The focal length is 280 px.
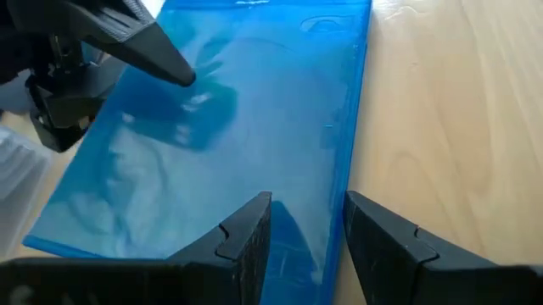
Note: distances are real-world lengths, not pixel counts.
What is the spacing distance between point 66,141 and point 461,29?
249 millimetres

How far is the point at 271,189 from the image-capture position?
128mm

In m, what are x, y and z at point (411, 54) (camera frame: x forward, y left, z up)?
(0.134, -0.068, 0.050)

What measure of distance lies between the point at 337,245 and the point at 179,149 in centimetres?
9.6

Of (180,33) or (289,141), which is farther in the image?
(180,33)

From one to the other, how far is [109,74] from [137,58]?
49 millimetres

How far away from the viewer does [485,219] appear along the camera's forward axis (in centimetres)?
9.2

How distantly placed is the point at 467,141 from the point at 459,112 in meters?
0.014

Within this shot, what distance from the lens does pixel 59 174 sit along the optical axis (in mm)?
235

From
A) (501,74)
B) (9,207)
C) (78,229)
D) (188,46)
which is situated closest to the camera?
(501,74)

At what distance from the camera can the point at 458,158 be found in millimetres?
104

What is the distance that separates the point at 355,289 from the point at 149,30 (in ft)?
0.472

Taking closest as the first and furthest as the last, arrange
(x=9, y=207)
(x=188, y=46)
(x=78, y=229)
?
1. (x=78, y=229)
2. (x=188, y=46)
3. (x=9, y=207)

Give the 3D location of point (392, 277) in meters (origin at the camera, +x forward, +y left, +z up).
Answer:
(0.067, -0.029, -0.030)

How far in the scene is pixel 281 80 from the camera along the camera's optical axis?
153 millimetres

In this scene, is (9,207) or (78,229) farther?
(9,207)

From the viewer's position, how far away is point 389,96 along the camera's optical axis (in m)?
0.129

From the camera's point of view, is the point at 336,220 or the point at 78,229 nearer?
the point at 336,220

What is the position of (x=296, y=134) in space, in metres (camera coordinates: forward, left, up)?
(0.137, -0.011, 0.010)

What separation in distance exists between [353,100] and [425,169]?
0.156 ft

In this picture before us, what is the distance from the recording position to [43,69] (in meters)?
0.156

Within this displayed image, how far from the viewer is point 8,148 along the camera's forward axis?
24.0 centimetres

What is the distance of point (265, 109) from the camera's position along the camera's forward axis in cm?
14.8
